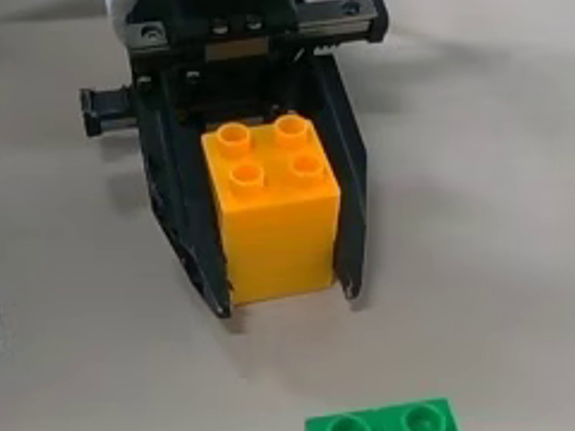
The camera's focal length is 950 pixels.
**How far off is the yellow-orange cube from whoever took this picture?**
24.0 cm

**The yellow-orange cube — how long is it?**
4.6 cm

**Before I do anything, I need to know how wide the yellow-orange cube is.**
3.0 cm

